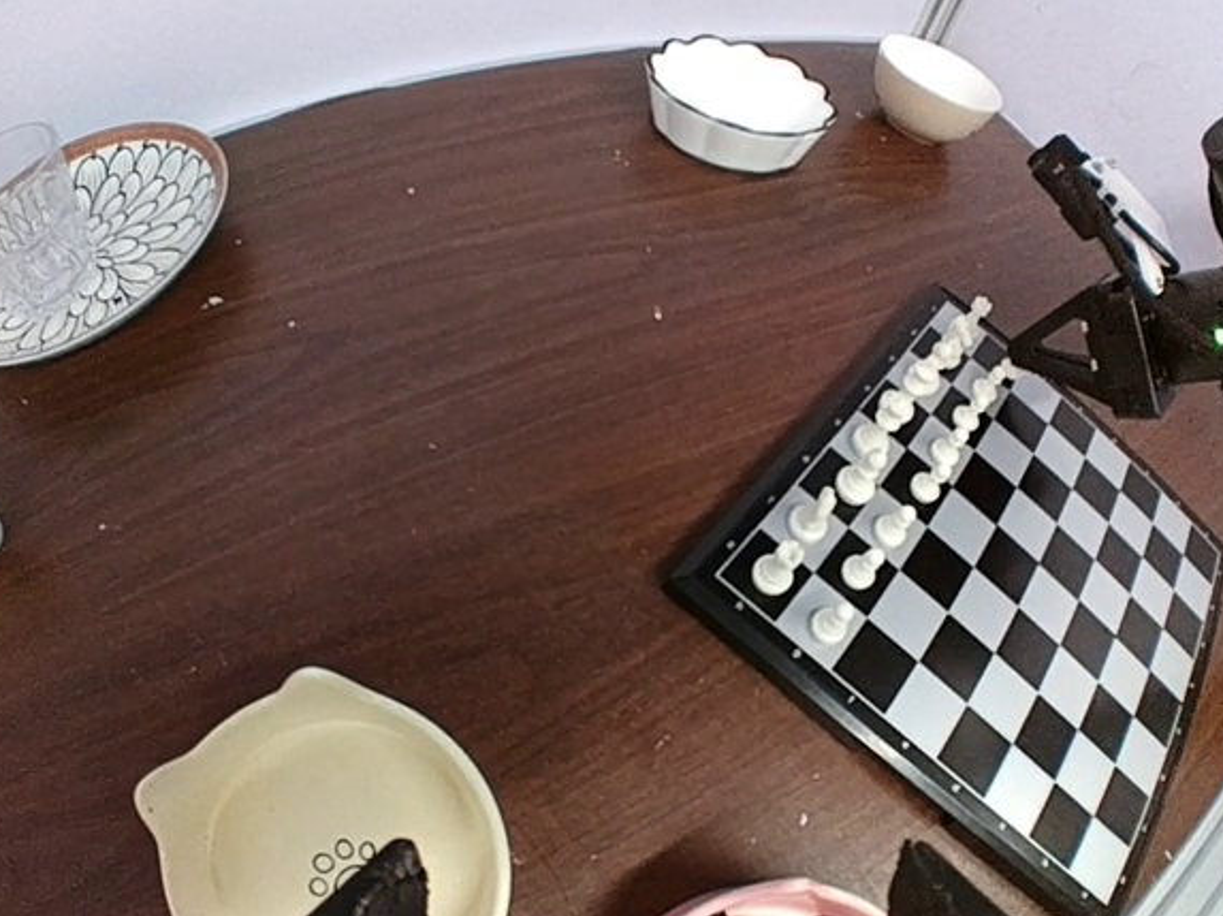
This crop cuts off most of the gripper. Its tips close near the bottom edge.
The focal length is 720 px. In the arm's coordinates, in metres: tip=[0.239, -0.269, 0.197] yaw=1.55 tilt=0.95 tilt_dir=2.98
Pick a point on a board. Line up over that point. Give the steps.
Board: at (1021, 660)
Spot straight below the gripper: (566, 877)
Offset right in the picture ≈ 0.211 m
Offset up in the picture ≈ 0.092 m
Picture right, in the arm's axes = (cos(yaw), sin(yaw)) = (cos(1.55), sin(1.55)) = (0.021, 1.000)
Picture up, in the arm's axes = (-sin(yaw), cos(yaw)) = (-1.000, 0.021)
Move = offset right · picture right + offset up · picture up = 0.211 · (0.021, 1.000) + 0.092 · (-1.000, 0.021) = (-0.088, 0.213) m
New position = tip + move = (0.239, -0.269) + (-0.088, 0.213) = (0.151, -0.056) m
Distance to move = √((-0.088)² + 0.213²) = 0.230 m
Lined up to begin with (within 0.02 m)? 0.230 ≥ 0.02, so no
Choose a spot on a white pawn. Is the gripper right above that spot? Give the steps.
White pawn: at (773, 571)
Spot straight below the gripper: (566, 877)
Offset right in the picture ≈ 0.080 m
Offset up in the picture ≈ 0.128 m
Picture right, in the arm's axes = (cos(yaw), sin(yaw)) = (cos(1.55), sin(1.55)) = (0.021, 1.000)
Picture up, in the arm's axes = (-sin(yaw), cos(yaw)) = (-1.000, 0.021)
Move = offset right · picture right + offset up · picture up = 0.080 · (0.021, 1.000) + 0.128 · (-1.000, 0.021) = (-0.126, 0.083) m
New position = tip + move = (0.239, -0.269) + (-0.126, 0.083) = (0.113, -0.186) m
Distance to move = √((-0.126)² + 0.083²) = 0.151 m
Lined up (within 0.02 m)? 0.151 ≥ 0.02, so no
